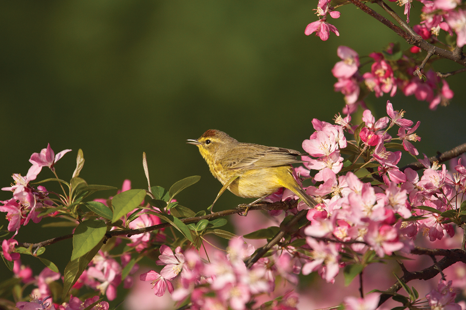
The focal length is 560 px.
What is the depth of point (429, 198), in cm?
31.6
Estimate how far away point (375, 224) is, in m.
0.255
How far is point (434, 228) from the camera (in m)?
0.315
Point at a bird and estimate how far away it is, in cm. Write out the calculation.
Pixel: (249, 167)
Opposite edges: (186, 142), (317, 203)
Size in the image = √((317 - 186)² + (203 - 142)²) = 145 px
Real size ≈ 11.8 cm
Distance = focal length · real size / size in the image = 560 · 11.8 / 145 = 45.6 cm
